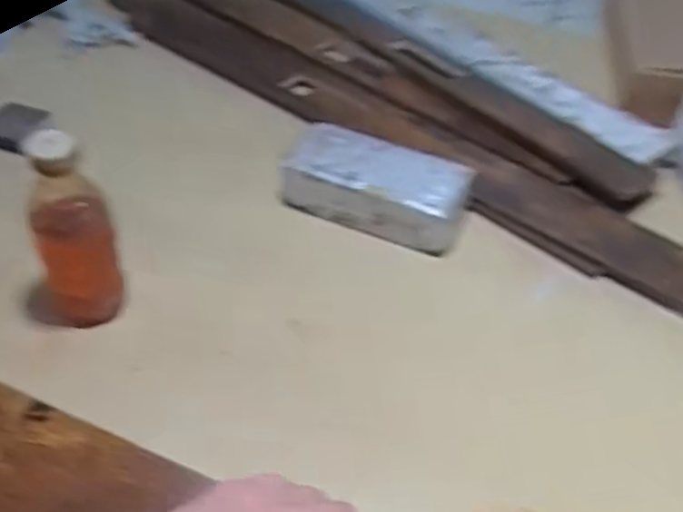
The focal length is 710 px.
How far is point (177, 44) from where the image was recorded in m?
1.124

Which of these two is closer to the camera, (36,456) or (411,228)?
(36,456)

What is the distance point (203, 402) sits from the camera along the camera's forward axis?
86.2cm

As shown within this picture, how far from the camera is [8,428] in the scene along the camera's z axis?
419 mm

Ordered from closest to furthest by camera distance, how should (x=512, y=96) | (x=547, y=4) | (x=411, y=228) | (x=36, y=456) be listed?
(x=36, y=456) < (x=411, y=228) < (x=512, y=96) < (x=547, y=4)

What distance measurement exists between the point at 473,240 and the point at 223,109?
41.5cm

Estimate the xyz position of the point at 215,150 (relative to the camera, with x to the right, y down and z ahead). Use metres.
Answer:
(-0.178, -0.150, 1.013)

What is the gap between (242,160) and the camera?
0.943 metres

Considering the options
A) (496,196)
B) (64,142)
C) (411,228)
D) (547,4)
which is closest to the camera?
(64,142)

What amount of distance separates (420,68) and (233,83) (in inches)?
10.79

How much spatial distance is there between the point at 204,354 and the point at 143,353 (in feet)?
0.248

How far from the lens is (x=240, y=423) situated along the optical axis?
2.833 ft

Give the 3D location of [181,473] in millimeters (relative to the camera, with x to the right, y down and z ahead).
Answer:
(-91, 123, 405)

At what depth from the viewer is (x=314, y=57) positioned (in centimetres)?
110.6

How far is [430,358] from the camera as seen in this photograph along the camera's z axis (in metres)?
0.851

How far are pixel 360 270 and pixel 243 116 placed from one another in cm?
28.1

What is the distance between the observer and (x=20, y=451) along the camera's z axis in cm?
41.3

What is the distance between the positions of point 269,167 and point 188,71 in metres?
0.290

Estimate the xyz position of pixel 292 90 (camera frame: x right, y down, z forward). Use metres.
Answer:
(-0.072, -0.241, 1.039)

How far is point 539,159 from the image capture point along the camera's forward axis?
0.898 m

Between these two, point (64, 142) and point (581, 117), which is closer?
point (64, 142)

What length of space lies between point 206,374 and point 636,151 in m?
0.601

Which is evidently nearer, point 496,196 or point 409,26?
point 496,196
